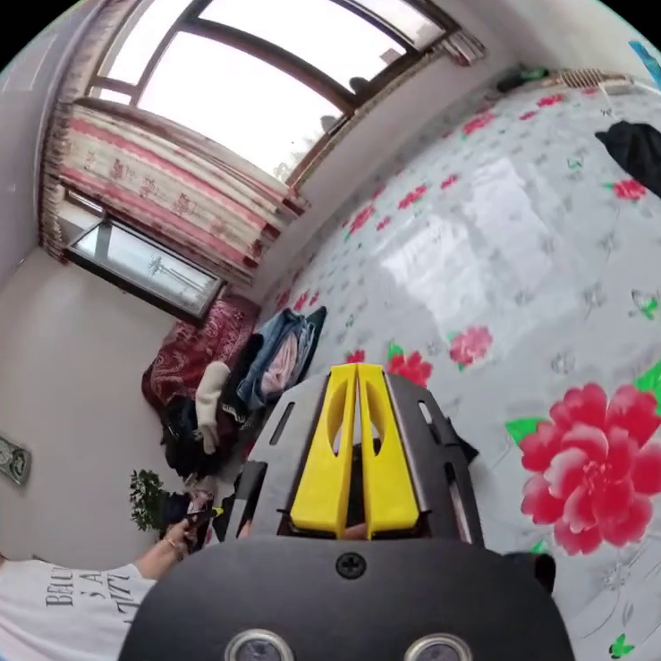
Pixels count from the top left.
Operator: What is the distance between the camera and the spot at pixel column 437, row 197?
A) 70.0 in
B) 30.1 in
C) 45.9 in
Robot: B
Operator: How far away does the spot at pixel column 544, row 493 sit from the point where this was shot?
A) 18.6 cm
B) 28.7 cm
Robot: A
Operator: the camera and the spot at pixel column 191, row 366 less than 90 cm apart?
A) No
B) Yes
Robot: A
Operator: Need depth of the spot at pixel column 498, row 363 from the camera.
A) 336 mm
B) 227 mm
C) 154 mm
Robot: A
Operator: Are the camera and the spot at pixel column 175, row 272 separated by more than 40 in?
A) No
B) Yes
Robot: B
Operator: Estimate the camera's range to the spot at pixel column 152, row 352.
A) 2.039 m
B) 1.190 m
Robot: A
